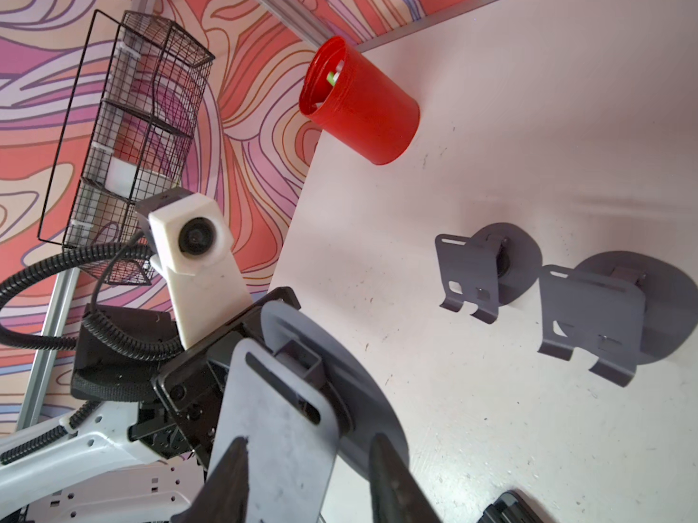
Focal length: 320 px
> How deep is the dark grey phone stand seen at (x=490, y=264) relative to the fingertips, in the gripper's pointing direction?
approximately 205 mm
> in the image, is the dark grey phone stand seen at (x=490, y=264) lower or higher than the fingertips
higher
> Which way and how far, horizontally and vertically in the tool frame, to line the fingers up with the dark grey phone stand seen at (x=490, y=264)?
163 mm to the right, 39 mm down
